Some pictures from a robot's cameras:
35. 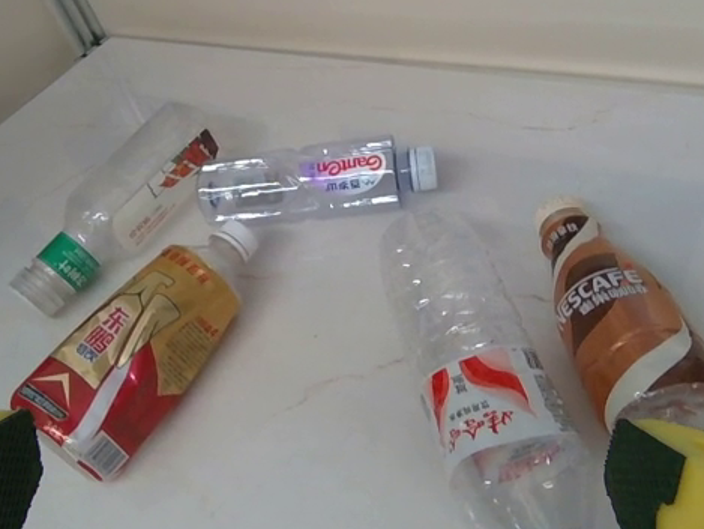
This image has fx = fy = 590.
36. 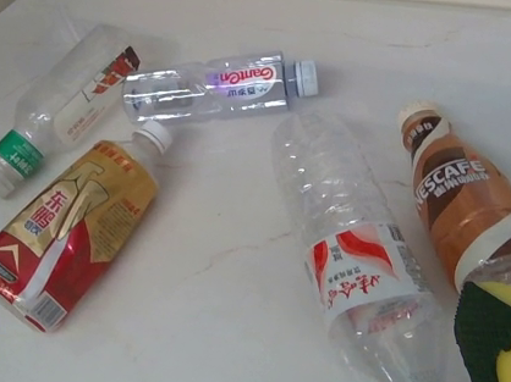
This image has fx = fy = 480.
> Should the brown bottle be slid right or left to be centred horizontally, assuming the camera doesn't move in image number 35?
left
